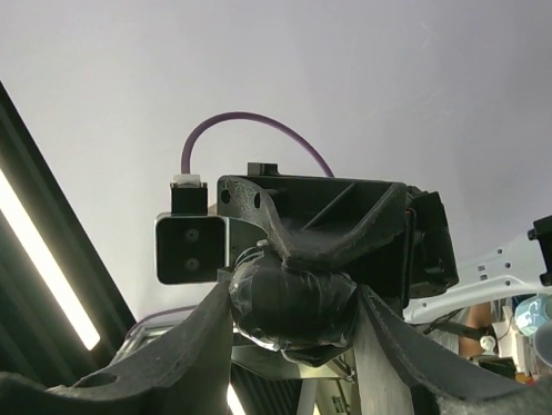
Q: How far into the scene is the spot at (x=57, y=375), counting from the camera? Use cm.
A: About 211.9 cm
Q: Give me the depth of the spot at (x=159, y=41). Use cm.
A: About 71.1 cm
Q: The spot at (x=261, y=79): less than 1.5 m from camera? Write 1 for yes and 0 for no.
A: 1
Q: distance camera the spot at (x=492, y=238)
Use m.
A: About 0.750 m
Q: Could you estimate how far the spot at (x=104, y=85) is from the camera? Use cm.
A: About 76.0 cm
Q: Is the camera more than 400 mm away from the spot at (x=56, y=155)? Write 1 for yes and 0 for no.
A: 1
